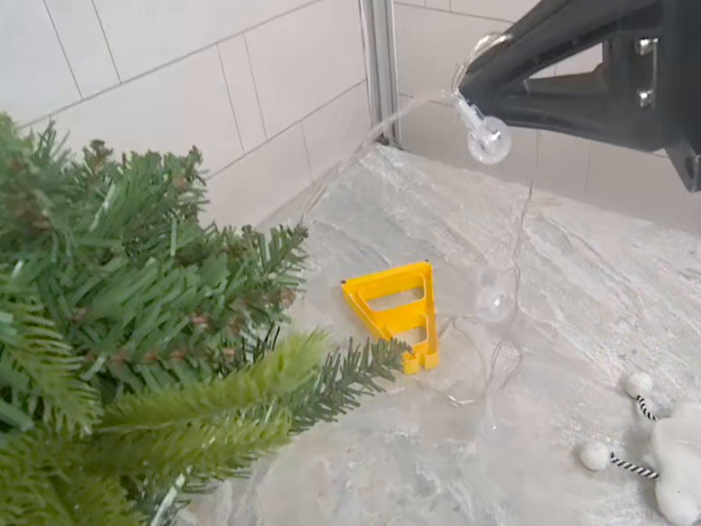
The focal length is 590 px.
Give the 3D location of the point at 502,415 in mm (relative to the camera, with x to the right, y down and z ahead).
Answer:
(127, 118, 471)

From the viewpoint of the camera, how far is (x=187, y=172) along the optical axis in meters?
0.257

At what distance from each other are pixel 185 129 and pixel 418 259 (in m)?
0.263

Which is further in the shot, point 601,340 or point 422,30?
point 422,30

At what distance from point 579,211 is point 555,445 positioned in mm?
310

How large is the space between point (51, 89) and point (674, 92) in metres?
0.487

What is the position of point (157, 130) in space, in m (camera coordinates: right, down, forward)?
(-0.176, -0.119, 0.604)

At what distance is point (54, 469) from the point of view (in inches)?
6.56

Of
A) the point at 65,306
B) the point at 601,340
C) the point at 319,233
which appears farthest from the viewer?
the point at 319,233

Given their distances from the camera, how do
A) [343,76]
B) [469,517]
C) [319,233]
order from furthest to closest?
[343,76] → [319,233] → [469,517]

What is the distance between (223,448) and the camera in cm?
17.8

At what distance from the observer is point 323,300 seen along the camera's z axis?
601 mm

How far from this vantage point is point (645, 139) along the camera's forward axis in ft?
0.652

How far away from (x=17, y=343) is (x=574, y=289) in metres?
0.505

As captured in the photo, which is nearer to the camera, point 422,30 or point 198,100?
point 198,100

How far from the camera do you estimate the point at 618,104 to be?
20.2 centimetres

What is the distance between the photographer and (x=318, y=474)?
461 mm

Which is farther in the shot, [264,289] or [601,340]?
[601,340]

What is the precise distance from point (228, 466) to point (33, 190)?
0.096 m

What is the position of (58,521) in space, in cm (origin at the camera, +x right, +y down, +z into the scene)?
(-6.6, 5.6, 15.6)

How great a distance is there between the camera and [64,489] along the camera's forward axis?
0.552ft

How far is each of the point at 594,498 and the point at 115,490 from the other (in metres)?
0.351

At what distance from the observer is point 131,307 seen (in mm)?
195
